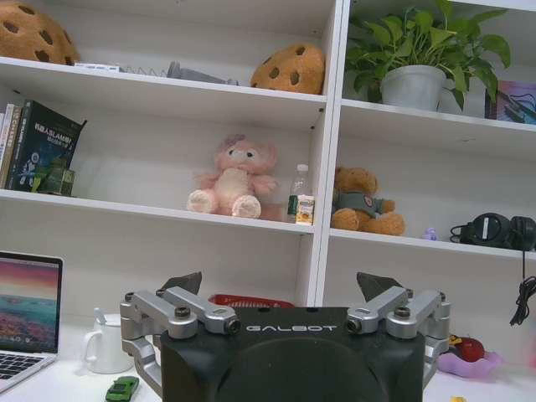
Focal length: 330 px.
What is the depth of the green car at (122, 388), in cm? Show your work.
Actual size: about 4.6 cm
Edges: (108, 388), (136, 388)
Size in the image = 136 - 108 = 28 px
Depth = focal length * actual size / size in the image = 330 * 4.6 / 28 = 54.2 cm
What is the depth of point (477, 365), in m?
0.830
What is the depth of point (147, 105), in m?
1.010
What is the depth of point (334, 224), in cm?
85.6
